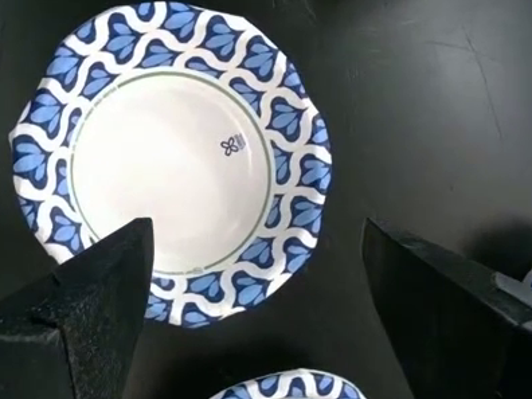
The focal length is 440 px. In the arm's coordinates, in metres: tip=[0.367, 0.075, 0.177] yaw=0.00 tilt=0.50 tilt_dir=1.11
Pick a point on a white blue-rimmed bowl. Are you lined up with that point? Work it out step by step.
White blue-rimmed bowl: pixel (183, 183)
Where the gripper would land: (177, 218)
Gap right in the image ≈ 0.003 m
Gap up in the image ≈ 0.023 m
Image right, in the arm's axes = (cos(yaw), sin(yaw)) = (cos(0.00), sin(0.00)) = (1.000, 0.000)
Image up, in the arm's axes = (-sin(yaw), cos(yaw)) = (0.000, 1.000)
Move = gap right × image right + gap up × image up = 0.003 × (1.000, 0.000) + 0.023 × (0.000, 1.000) = (0.003, 0.023) m
Goal = tip + move = (0.367, 0.075) + (0.003, 0.023) = (0.370, 0.098) m
Distance to move = √(0.003² + 0.023²) = 0.023 m
Lined up (within 0.02 m)? 0.023 ≥ 0.02, so no
